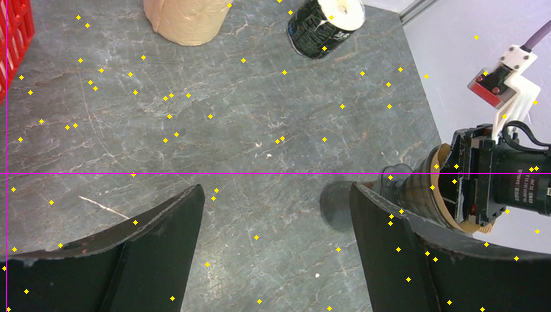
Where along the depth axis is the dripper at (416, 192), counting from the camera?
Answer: 322 millimeters
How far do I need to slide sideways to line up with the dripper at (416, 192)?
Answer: 159 millimeters right
